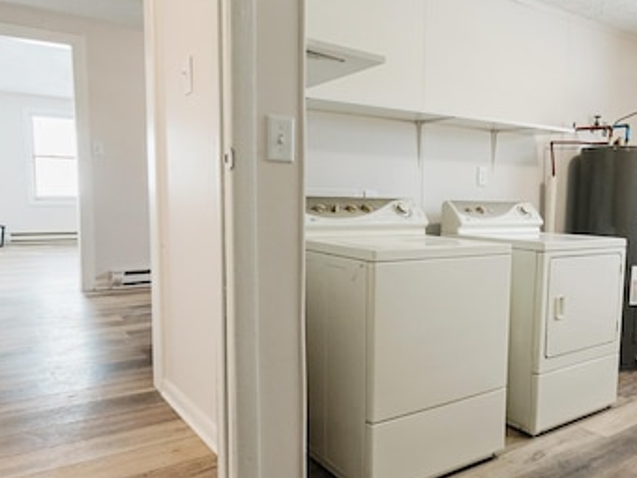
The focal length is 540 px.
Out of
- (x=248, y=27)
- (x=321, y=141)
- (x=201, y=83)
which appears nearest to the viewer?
(x=248, y=27)

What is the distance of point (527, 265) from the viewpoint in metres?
2.34

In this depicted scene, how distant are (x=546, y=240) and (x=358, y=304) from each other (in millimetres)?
1132

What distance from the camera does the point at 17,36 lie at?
449cm

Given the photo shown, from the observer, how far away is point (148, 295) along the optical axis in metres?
4.62

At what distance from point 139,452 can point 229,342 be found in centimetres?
63

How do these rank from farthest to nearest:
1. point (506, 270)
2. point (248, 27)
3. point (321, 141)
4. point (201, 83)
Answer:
point (321, 141) > point (506, 270) > point (201, 83) > point (248, 27)

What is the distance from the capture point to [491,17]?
10.1 ft

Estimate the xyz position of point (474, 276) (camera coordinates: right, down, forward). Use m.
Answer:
(0.62, 0.15, 2.02)

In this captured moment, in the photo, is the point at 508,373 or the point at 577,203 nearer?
the point at 508,373

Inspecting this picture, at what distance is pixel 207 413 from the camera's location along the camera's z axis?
188cm

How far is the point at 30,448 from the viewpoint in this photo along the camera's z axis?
1.87m

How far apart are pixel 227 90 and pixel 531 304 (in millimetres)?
1642

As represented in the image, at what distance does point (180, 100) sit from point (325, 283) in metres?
0.82

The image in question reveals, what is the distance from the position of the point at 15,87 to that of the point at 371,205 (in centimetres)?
741

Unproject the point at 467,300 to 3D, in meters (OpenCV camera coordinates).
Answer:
(0.59, 0.24, 2.01)

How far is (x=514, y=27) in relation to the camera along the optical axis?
124 inches

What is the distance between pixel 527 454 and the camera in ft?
7.20

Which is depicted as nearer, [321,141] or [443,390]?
[443,390]

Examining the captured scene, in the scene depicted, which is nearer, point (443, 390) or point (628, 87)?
point (443, 390)

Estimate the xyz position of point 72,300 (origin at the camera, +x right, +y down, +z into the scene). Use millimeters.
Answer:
(-1730, 461, 4346)

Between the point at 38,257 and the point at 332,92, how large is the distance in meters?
5.59

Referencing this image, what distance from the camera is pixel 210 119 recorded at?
63.8 inches
